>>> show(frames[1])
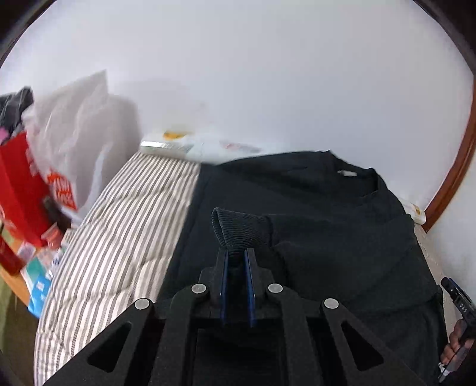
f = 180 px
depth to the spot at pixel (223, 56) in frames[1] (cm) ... 21.1
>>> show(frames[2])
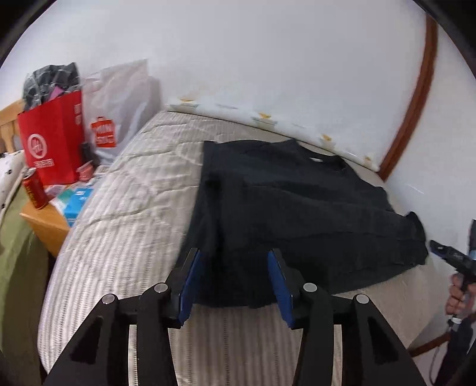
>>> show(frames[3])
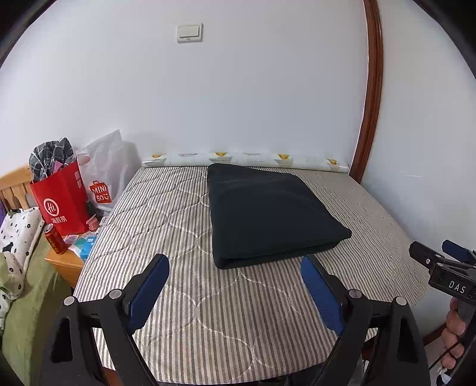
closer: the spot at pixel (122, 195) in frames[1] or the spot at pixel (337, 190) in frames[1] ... spot at pixel (122, 195) in frames[1]
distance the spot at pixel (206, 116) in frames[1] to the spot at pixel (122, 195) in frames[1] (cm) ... 18.8
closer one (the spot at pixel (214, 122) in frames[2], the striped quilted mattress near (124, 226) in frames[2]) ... striped quilted mattress near (124, 226) in frames[2]
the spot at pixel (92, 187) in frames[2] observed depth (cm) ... 37.5
